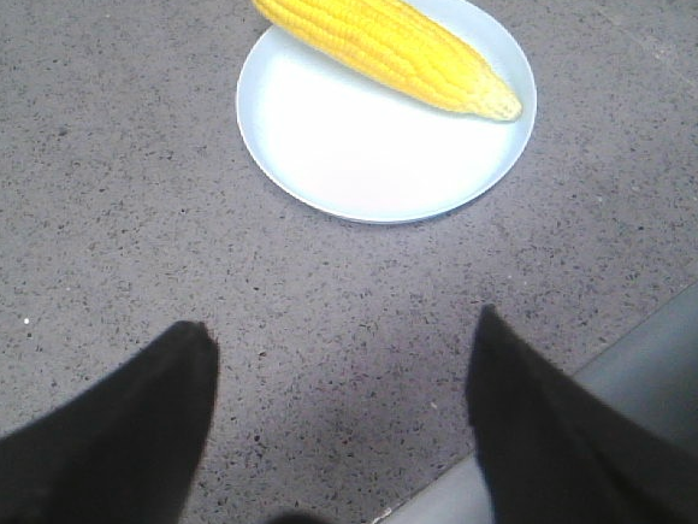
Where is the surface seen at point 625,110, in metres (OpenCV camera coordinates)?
(0.173, -0.095, 0.370)

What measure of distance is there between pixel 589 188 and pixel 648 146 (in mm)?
49

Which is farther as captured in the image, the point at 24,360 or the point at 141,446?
the point at 24,360

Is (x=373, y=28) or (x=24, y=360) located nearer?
(x=24, y=360)

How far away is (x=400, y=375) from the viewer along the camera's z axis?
0.307m

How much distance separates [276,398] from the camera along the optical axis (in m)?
0.304

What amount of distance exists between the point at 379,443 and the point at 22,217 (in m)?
0.246

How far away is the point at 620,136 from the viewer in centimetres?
36.2

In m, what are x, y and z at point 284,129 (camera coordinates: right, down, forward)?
(-0.040, -0.083, 0.366)

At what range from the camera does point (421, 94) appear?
357 millimetres

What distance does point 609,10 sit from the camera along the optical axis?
15.97 inches

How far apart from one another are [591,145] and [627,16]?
11.5 centimetres

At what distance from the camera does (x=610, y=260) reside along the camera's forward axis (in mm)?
329

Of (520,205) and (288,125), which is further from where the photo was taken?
(288,125)

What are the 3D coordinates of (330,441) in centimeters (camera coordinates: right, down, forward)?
(-0.9, 8.7, 29.4)

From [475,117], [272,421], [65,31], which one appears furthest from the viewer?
[65,31]

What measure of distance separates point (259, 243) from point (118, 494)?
26.1cm

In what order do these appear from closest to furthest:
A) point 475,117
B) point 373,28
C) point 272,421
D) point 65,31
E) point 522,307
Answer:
point 272,421 < point 522,307 < point 373,28 < point 475,117 < point 65,31

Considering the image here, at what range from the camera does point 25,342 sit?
320 mm

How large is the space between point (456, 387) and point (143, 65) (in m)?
0.294

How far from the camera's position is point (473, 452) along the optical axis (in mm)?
288

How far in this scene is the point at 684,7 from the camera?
1.326 ft

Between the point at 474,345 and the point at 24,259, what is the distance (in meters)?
0.306
